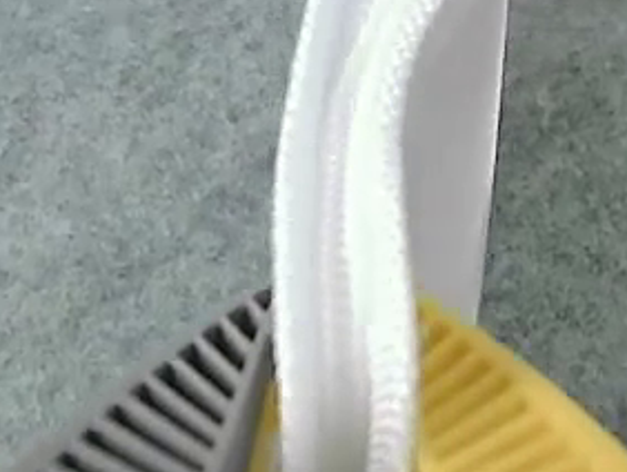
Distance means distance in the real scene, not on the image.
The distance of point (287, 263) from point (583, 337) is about 10.6 inches.
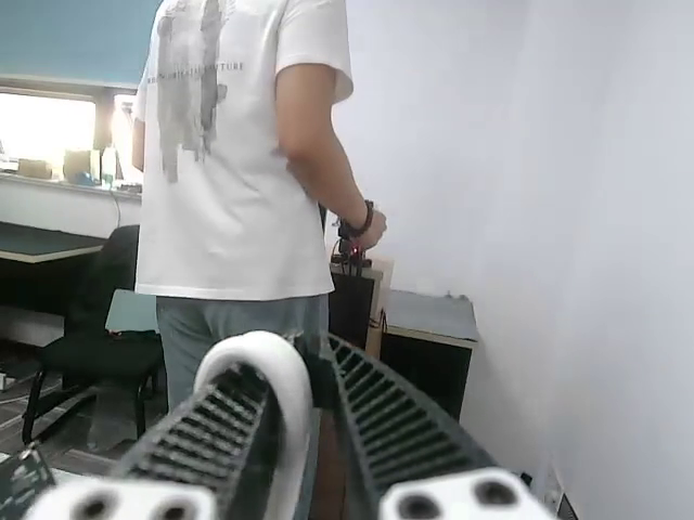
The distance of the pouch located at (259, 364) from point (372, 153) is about 66.4 inches.
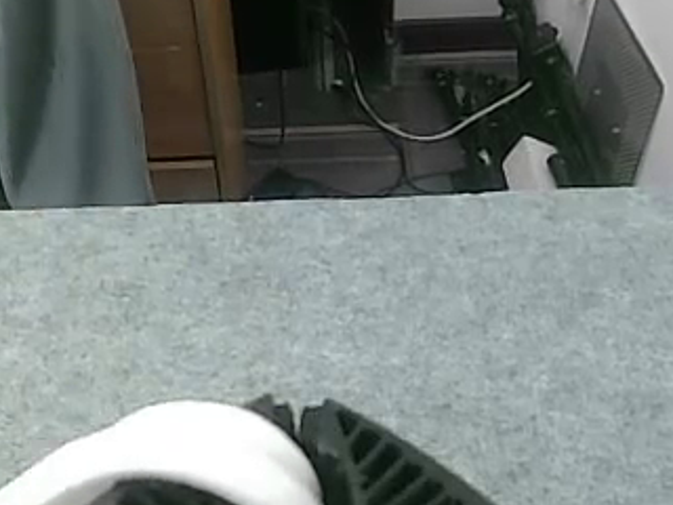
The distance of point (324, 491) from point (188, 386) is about 14.4 inches.
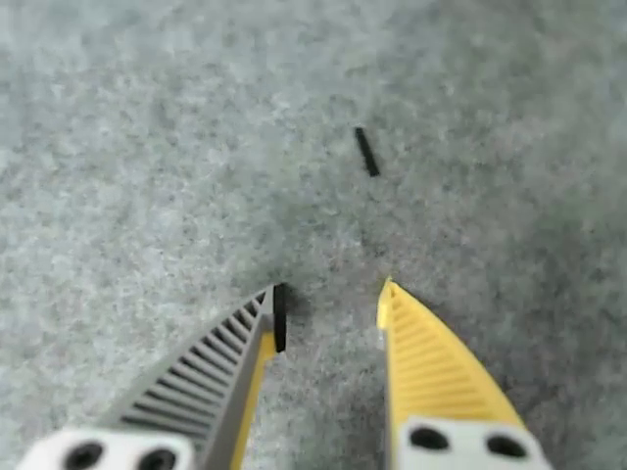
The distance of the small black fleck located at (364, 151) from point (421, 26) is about 1.2 inches.
